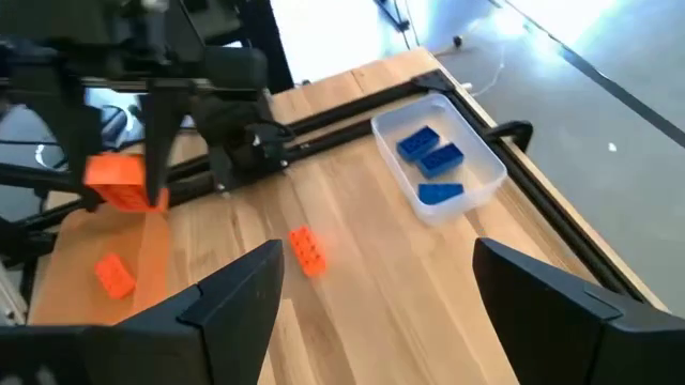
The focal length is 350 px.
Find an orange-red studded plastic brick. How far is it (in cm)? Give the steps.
Pixel: (303, 242)
Opposite edges: (296, 229), (318, 273)
Apparent size = sqrt((318 - 296)^2 + (273 - 229)^2) = 49 px
True size: about 6.9 cm
Distance = focal length * true size / apparent size = 350 * 6.9 / 49 = 49.3 cm
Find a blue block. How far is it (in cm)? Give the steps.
Pixel: (414, 145)
Opposite edges: (400, 154), (436, 133)
Apparent size = sqrt((436 - 400)^2 + (154 - 133)^2) = 42 px
True size: about 6.7 cm
Distance = focal length * true size / apparent size = 350 * 6.7 / 42 = 55.8 cm
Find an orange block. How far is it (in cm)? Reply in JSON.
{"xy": [118, 281], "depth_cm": 47.5}
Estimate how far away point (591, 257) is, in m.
0.432
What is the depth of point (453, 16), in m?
2.281
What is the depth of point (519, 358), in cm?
8.3
